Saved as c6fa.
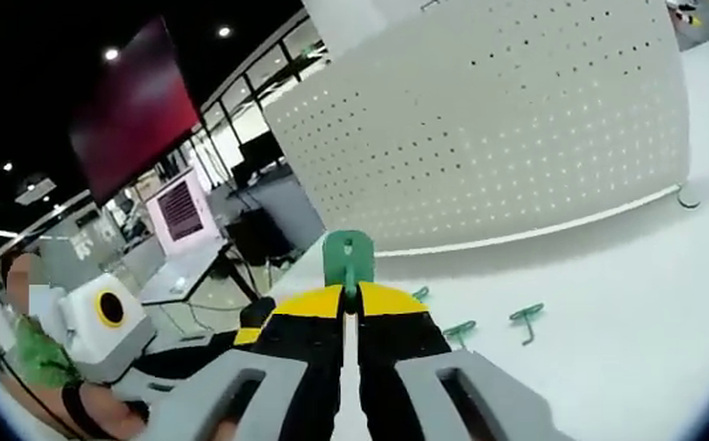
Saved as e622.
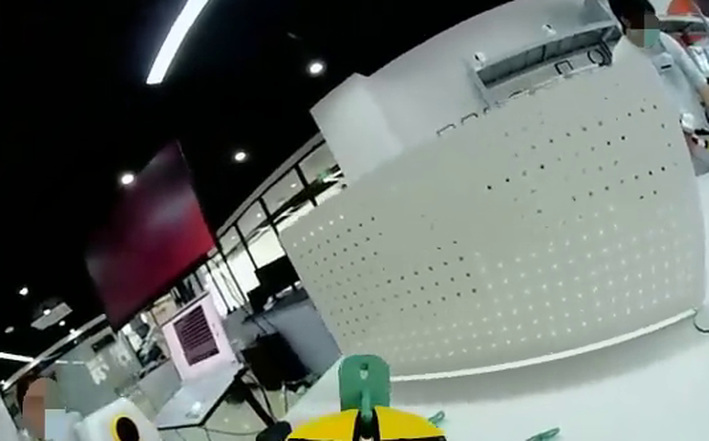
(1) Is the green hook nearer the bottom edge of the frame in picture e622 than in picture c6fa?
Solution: Yes.
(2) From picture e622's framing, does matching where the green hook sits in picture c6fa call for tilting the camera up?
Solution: No.
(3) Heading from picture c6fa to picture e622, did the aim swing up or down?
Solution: Up.
